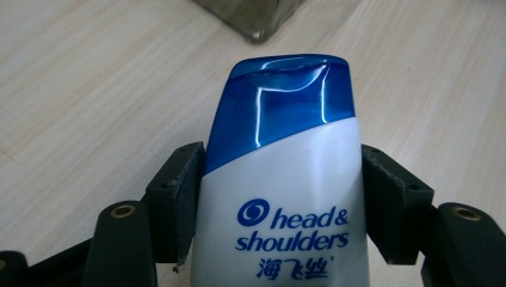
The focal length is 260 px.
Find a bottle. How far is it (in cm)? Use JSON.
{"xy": [279, 234], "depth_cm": 7.4}
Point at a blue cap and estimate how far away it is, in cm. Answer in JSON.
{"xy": [287, 95], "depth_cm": 7.8}
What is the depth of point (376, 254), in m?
0.140
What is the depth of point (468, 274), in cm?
4.8
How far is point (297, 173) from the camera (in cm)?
7.5
